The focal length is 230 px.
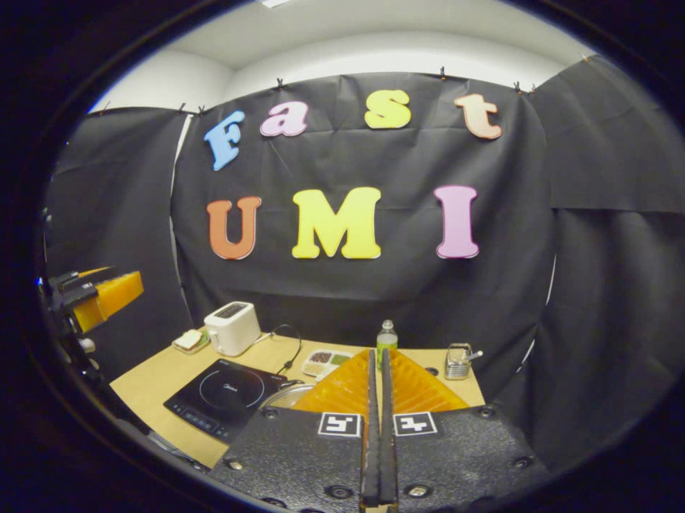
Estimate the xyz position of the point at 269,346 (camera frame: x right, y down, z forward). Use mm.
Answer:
(-292, 387, 791)

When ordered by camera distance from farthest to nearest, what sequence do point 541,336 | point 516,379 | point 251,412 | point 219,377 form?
point 516,379 → point 541,336 → point 219,377 → point 251,412

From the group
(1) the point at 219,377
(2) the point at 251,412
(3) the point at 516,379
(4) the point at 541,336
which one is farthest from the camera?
(3) the point at 516,379

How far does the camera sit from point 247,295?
96.7cm

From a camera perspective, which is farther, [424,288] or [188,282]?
[188,282]

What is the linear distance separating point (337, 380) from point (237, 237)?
963 mm

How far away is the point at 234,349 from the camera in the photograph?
69.7 cm

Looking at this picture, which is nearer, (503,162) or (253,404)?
(253,404)

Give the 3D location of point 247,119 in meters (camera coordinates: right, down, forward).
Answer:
(-0.473, -0.724, 0.828)

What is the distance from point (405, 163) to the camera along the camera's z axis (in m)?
0.81

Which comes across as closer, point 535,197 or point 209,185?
point 535,197

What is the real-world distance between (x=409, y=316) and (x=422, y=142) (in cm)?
80.5

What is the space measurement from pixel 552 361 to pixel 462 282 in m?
0.60

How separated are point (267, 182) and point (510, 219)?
101.1cm

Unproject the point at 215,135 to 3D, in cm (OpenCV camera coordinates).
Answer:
(-63.8, -65.3, 82.6)

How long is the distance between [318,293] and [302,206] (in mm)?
401

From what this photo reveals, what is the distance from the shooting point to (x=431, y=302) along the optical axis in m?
0.83

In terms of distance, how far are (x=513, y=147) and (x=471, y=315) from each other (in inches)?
33.51

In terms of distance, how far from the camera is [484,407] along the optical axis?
5.6 cm

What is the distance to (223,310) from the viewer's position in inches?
30.58

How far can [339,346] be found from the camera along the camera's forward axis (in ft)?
2.58

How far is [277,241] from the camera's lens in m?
0.92

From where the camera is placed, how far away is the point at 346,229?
0.88 m
